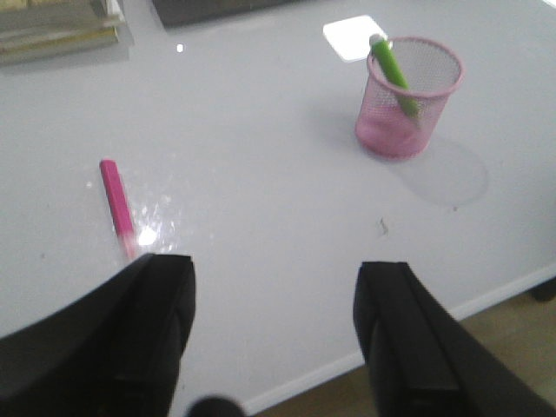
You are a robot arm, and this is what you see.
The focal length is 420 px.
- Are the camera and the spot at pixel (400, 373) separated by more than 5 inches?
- Nope
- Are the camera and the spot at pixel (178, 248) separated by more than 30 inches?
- Nope
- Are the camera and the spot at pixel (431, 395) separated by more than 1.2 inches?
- Yep
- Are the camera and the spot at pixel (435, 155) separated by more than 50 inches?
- Nope
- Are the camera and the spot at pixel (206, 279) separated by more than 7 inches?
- Yep
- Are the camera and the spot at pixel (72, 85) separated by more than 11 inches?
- Yep
